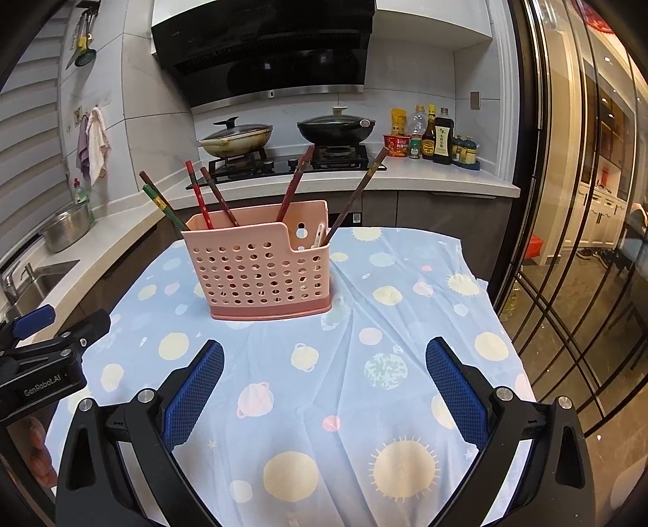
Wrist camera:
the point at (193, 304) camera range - 37.4 cm
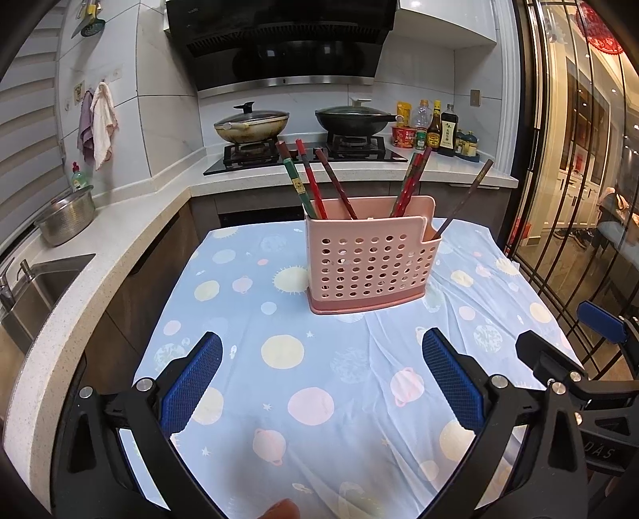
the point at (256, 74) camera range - 89.0 cm
